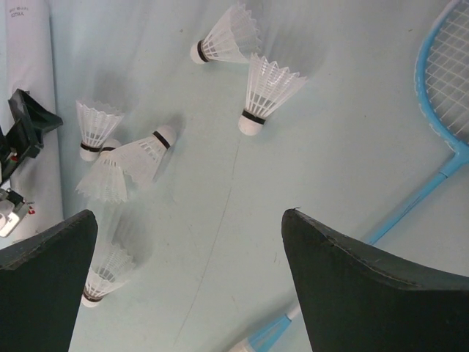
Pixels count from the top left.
Quick sanity check: is the white shuttlecock at (273, 84) closer than 10cm to the end effector tips? (yes/no)
no
So is the white tube left of the fingers, or right of them?
left
How far away along the pointing direction is the white tube from the gripper fingertips?
19.1cm
